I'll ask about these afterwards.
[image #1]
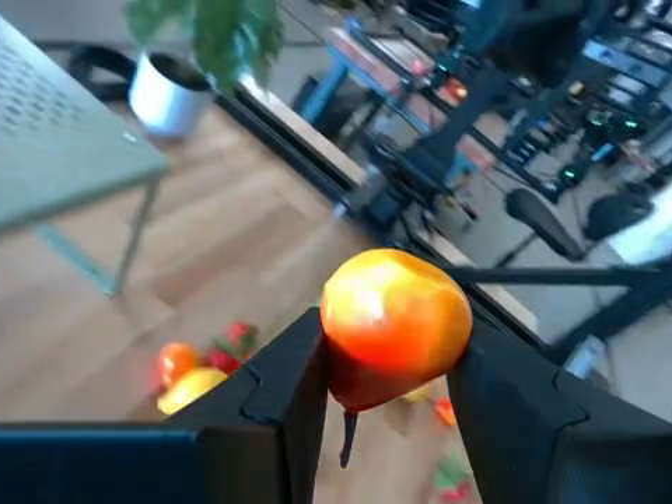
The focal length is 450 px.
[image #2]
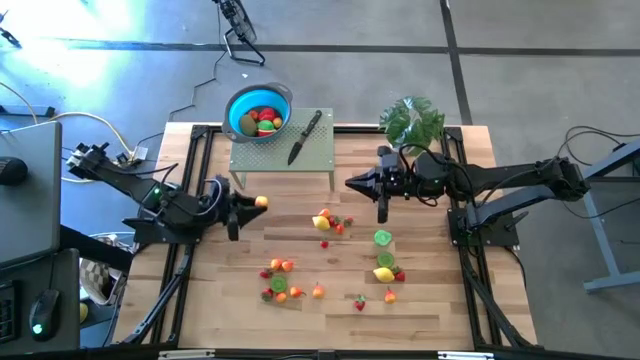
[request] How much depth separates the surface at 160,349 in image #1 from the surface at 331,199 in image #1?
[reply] 0.352 metres
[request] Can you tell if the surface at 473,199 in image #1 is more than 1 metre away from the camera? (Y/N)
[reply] Y
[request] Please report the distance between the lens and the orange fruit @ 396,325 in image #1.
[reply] 0.080 metres
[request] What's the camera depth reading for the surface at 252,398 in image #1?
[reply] 0.064 metres
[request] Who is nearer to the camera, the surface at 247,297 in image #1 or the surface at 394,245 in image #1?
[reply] the surface at 247,297 in image #1
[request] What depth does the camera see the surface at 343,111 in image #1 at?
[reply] 2.325 metres
